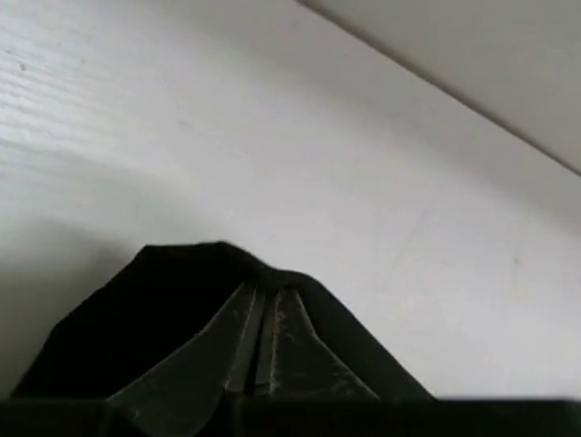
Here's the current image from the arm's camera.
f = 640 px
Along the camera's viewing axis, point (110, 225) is 20.5 centimetres out.
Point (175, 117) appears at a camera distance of 21.5 centimetres.
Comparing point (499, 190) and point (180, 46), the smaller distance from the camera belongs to point (180, 46).
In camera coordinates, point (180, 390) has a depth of 8.3 centimetres.
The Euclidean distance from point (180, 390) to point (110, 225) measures 13.1 centimetres.
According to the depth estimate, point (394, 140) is 28.9 centimetres from the camera.
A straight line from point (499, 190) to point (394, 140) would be 9.6 centimetres long.
